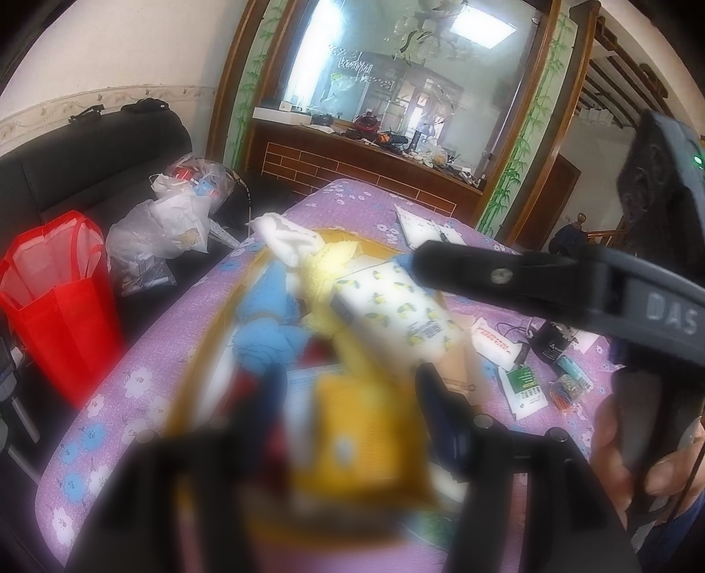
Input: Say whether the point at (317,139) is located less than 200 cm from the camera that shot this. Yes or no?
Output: yes
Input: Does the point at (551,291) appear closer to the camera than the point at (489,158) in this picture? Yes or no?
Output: yes
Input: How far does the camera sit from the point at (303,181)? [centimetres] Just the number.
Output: 122.4
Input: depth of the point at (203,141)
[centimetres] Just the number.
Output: 130.9
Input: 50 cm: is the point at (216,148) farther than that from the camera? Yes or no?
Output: yes
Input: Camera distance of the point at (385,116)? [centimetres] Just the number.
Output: 115.6
